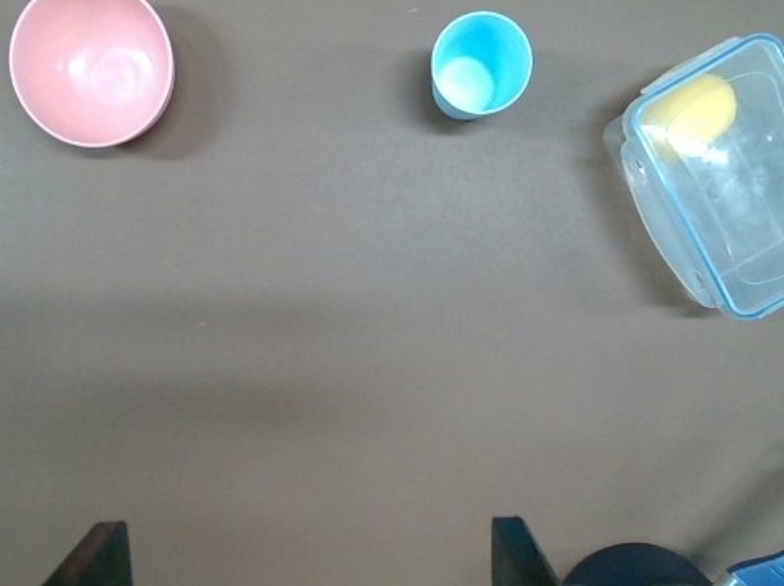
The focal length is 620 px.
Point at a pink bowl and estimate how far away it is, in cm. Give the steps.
Location: (89, 45)
Opposite edges: (10, 61), (172, 61)
Apparent span = 172 − 10 = 162 px
Actual span ≈ 13.0 cm
Depth = focal length × actual span ÷ apparent span = 620 × 13.0 ÷ 162 = 49.8 cm
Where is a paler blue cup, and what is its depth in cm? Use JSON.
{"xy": [482, 54], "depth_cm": 53.3}
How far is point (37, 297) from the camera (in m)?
0.58
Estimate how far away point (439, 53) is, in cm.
50.1
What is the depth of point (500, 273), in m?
0.57
